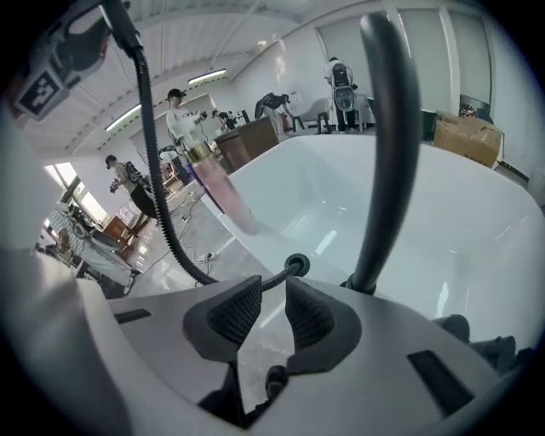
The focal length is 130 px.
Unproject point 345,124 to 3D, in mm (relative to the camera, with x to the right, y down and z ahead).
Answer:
(1484, -1831, 2088)

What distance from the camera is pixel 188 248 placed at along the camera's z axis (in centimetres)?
129.7

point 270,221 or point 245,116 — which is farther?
point 245,116

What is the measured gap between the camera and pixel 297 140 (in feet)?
2.609

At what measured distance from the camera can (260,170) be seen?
0.719 meters

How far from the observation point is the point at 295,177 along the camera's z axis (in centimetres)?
84.0

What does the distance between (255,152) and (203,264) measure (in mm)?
1273

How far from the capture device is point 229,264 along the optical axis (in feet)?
3.204

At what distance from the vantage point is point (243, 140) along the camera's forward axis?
48.35 inches

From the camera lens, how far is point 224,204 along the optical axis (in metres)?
0.251

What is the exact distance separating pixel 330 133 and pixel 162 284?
255.0 centimetres

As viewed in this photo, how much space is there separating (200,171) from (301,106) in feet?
13.655

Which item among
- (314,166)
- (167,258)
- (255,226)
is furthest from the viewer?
(167,258)

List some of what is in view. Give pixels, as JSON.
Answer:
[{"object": "round holder ring", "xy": [296, 264]}, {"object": "black hose", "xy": [161, 203]}]

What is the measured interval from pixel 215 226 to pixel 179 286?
0.732 meters

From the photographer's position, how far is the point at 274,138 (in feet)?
4.733

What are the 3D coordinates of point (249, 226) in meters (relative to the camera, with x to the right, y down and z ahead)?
(-0.052, 0.025, 0.289)
